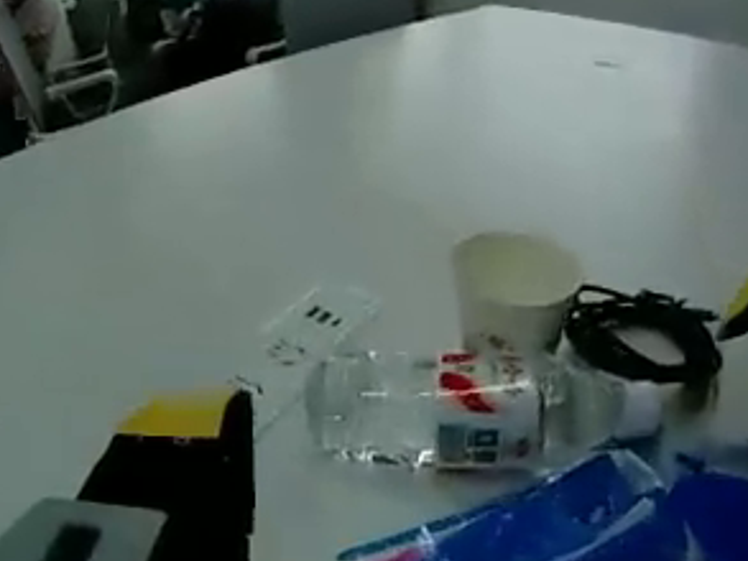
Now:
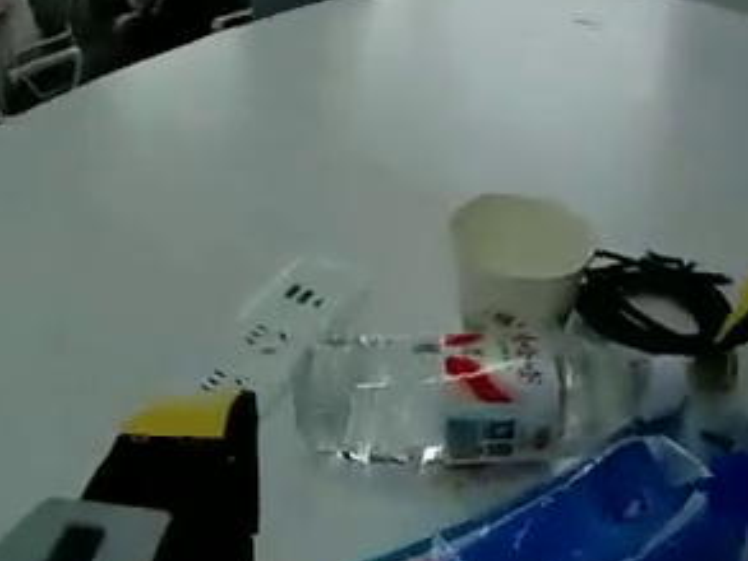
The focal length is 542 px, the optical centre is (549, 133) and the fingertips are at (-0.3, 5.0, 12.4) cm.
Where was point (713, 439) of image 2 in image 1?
[686, 461]
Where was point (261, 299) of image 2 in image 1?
[283, 318]
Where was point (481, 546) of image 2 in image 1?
[459, 537]
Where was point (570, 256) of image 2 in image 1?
[558, 287]
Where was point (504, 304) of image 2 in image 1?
[496, 329]
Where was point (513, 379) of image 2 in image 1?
[499, 394]
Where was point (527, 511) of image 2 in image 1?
[503, 509]
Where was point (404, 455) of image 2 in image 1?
[399, 456]
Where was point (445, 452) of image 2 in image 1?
[436, 456]
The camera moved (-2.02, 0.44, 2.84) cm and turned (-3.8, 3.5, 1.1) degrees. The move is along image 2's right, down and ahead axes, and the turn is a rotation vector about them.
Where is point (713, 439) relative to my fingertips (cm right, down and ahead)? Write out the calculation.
Same point in image 1: (686, 461)
Lens distortion: noticeable, but triangulation still works here
With the camera's turn undone = (686, 461) rotated by (3.8, -3.5, -1.1) degrees = (653, 408)
Parallax in x = 653 - 713 = -60 px
Pixels from centre = 653 - 549 = 104 px
Depth = (focal length × move right - pixels from centre × move ahead) / parallax = (542 × (-2.02) - 104 × 2.84) / (-60) = (-1094.84 - 295.36) / (-60) = -1390.2 / (-60) = 23.2 cm
Right of the camera ≈ 8.3 cm
Down from the camera ≈ 15.4 cm
Offset = (right, down, depth) - fingertips = (8.3, 15.4, 23.2) - (-0.3, 5.0, 12.4) = (8.6, 10.4, 10.8) cm
If I closed now, would that point be between the fingertips? no
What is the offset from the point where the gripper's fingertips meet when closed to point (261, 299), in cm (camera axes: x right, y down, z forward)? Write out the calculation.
Same point in image 1: (283, 318)
Lens distortion: too large to triangulate
Estimated depth ≈ 29.9 cm
Right of the camera ≈ -18.3 cm
Down from the camera ≈ 10.6 cm
Offset = (right, down, depth) - fingertips = (-18.3, 10.6, 29.9) - (-0.3, 5.0, 12.4) = (-18.0, 5.6, 17.5) cm
If I closed now, would that point be between the fingertips? no
